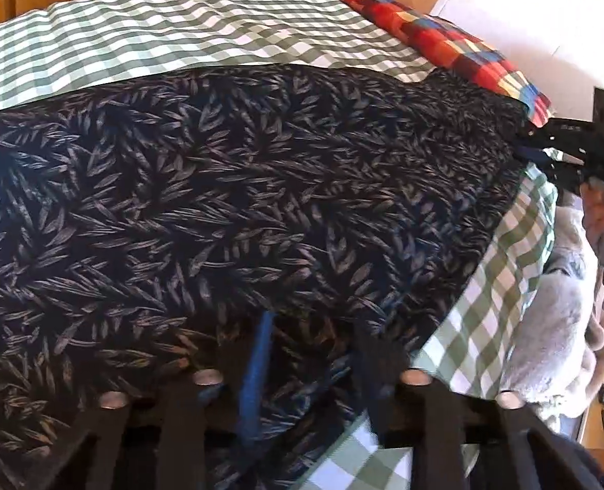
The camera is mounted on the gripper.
sensor-to-spot at pixel (207, 245) distance - 133 millimeters.
the spot at pixel (346, 17) to the spot at pixel (214, 414) depth separation - 342 millimeters.
the spot at pixel (61, 209) camera distance - 116 millimeters.
